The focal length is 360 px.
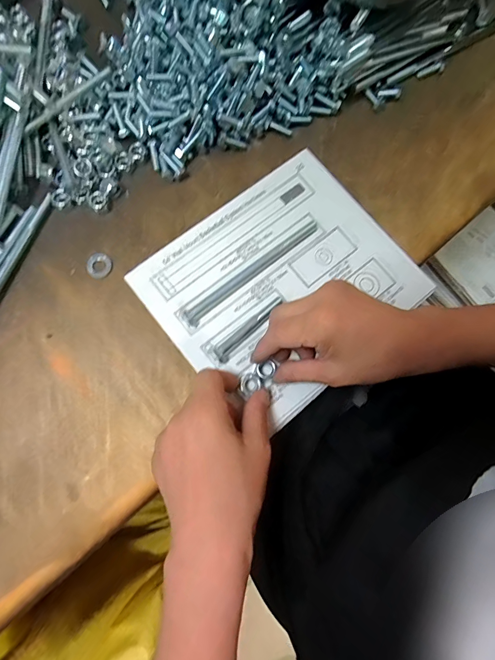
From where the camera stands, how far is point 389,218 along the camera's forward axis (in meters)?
0.382

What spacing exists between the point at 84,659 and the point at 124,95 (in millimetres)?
842

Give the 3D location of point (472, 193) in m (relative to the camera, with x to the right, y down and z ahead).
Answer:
(0.239, -0.146, 0.385)

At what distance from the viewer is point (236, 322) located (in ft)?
1.085

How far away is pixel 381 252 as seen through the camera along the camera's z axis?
35.2 centimetres

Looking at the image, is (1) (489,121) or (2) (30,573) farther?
(1) (489,121)

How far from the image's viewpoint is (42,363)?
1.080 ft

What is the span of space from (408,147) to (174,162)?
252 mm

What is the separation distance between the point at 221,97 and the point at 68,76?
6.08 inches

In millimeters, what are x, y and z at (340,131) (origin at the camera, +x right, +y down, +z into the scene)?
(102, -218, 396)

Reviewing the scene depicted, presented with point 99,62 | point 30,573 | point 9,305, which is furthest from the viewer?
point 99,62

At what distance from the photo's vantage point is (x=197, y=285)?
1.103 feet

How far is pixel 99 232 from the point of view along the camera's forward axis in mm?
358

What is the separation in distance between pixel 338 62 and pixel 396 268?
0.715 ft

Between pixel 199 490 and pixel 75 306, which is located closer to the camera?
pixel 199 490

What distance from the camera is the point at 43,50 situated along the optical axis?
15.20 inches

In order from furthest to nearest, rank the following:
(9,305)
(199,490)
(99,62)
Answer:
(99,62), (9,305), (199,490)

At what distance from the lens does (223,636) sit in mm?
198

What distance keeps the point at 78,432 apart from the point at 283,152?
0.346m

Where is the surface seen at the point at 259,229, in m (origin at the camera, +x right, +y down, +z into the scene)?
(0.011, -0.097, 0.350)

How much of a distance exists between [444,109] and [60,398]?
507mm

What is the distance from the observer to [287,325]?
272mm

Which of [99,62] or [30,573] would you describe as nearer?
[30,573]
